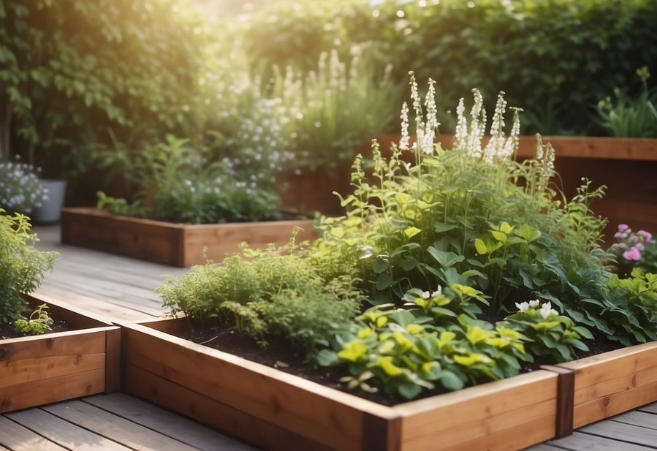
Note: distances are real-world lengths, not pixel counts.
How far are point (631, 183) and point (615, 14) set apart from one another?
1.78m

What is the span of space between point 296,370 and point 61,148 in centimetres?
617

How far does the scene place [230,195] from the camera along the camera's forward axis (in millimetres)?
6266

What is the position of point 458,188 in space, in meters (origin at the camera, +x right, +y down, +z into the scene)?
(0.51, -0.15, 3.35)

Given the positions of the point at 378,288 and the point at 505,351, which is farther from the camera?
the point at 378,288

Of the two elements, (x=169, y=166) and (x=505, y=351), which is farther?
(x=169, y=166)

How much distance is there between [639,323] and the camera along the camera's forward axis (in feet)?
10.8

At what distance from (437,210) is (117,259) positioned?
3158 mm

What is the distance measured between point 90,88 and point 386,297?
17.5ft

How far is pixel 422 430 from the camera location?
2.31 metres

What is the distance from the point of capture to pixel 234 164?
280 inches

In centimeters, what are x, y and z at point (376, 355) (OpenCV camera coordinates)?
(14, 39, 255)

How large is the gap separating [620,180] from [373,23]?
3.41m

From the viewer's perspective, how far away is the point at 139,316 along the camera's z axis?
155 inches

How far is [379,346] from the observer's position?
8.53 feet

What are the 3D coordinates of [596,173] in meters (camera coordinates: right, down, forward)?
(1.87, -0.36, 5.99)

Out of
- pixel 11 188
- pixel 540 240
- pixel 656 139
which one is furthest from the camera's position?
pixel 11 188

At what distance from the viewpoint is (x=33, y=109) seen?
311 inches

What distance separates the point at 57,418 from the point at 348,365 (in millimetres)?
1005

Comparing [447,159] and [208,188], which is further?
[208,188]

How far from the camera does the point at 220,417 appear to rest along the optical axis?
107 inches

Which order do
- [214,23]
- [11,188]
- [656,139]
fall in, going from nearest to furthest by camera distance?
1. [656,139]
2. [11,188]
3. [214,23]

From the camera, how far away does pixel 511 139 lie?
3593 millimetres
